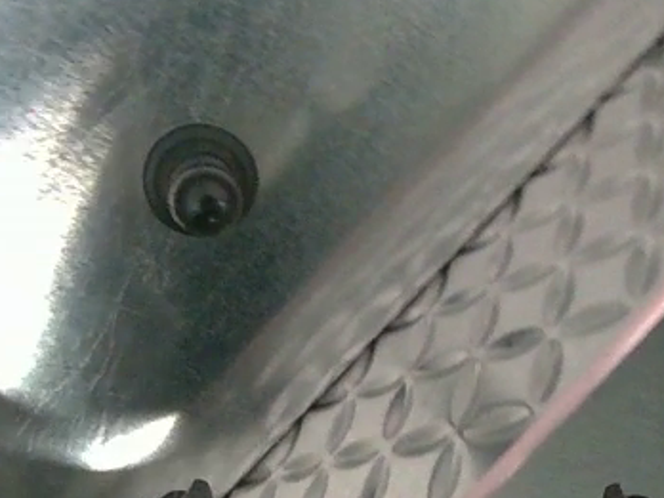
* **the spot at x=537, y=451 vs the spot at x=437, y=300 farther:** The spot at x=537, y=451
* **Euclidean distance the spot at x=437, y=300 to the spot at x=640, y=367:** 2.1 in
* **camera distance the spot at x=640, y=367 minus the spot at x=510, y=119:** 0.9 in
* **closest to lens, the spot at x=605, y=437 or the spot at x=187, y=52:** The spot at x=187, y=52
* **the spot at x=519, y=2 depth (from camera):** 4.6 in
